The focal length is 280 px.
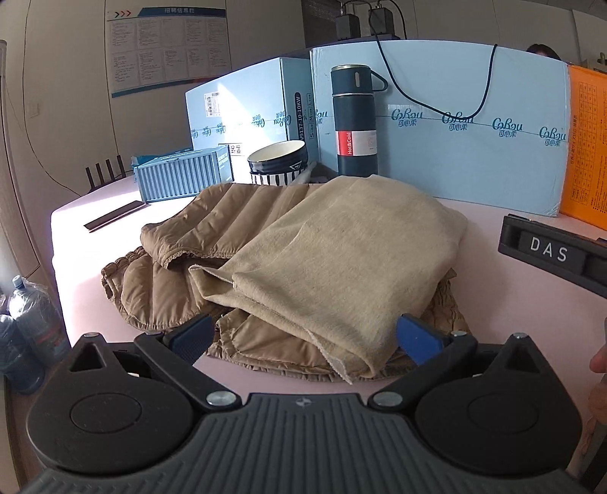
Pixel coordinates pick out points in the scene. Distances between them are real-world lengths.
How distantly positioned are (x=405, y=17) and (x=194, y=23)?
3122 mm

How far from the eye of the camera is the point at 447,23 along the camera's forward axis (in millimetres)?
2693

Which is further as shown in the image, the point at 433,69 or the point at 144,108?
the point at 144,108

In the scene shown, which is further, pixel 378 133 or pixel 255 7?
pixel 255 7

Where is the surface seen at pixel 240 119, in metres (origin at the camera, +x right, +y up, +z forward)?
(-0.162, 0.330, 0.670)

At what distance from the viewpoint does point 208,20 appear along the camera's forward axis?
1.924 meters

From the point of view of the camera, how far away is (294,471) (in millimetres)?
39

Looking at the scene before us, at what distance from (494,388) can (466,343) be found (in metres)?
0.029

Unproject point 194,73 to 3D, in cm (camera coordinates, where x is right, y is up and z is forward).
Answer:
(-97.7, 155.5, 205.3)

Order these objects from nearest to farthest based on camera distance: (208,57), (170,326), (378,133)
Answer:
1. (170,326)
2. (378,133)
3. (208,57)

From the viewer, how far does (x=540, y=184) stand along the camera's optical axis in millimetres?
357

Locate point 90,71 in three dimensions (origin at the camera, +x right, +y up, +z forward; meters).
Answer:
(-1.582, 1.313, 1.343)

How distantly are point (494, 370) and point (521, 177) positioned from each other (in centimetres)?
47.3

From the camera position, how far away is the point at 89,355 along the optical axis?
0.071 metres

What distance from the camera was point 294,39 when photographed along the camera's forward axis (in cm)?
281.0

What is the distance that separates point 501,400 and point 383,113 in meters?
0.492

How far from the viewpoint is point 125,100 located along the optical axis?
1665mm

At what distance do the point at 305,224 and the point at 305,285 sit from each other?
0.285 feet

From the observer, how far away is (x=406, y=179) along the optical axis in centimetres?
48.8

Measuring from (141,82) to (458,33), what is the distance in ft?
13.114

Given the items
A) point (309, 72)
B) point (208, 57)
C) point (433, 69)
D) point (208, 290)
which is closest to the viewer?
point (208, 290)

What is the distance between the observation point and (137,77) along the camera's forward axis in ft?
5.484
